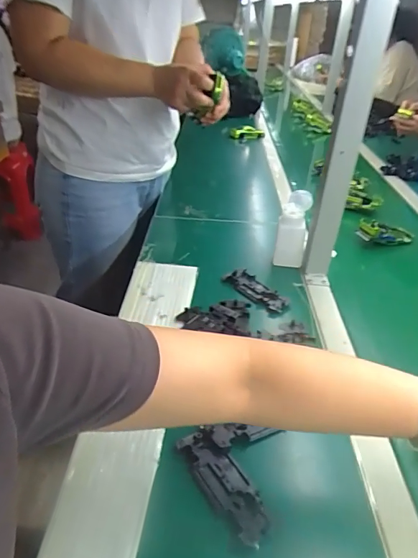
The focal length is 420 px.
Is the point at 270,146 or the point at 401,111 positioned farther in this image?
the point at 270,146

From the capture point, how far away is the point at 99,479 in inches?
16.12

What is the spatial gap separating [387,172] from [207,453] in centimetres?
110.0

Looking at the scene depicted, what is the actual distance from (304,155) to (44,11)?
44.00 inches

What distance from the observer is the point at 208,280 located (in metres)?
0.709

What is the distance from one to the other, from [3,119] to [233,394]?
7.005ft

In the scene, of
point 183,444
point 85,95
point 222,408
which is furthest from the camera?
point 85,95

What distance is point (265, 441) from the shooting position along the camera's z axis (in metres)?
0.456

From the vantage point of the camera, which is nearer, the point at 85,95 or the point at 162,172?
the point at 85,95

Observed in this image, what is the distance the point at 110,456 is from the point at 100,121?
2.198 feet

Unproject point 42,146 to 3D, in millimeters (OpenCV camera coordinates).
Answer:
(-354, -281, 882)

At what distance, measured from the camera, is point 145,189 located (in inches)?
39.37

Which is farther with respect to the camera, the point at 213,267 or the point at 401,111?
the point at 401,111

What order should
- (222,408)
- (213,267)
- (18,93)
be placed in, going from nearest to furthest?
(222,408)
(213,267)
(18,93)

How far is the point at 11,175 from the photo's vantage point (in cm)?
216.1

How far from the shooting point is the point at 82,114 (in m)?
0.842

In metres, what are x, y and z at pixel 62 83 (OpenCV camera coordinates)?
(-0.289, -0.385, 0.817)

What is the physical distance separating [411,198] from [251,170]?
0.600 m

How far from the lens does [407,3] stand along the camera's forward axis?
227.7cm

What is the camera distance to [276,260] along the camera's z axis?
2.524 feet

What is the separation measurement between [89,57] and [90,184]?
0.237m

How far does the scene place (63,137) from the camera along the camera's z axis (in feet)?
2.788

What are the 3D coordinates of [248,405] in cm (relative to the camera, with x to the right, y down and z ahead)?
(3.4, 10.7, 35.1)
